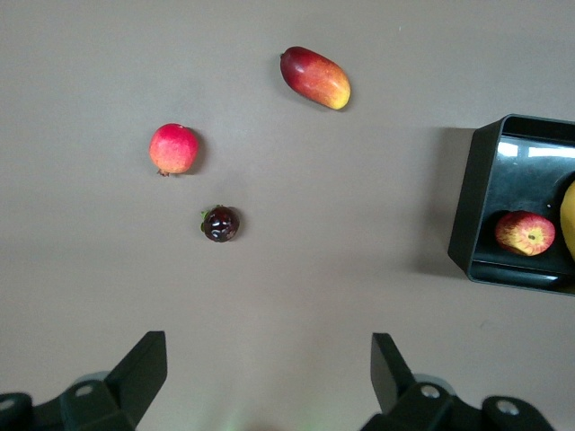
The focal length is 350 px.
Q: Along whichever side is longest, how long is the oblong red-and-yellow fruit at pixel (x=312, y=75), in cm?
A: roughly 11.8cm
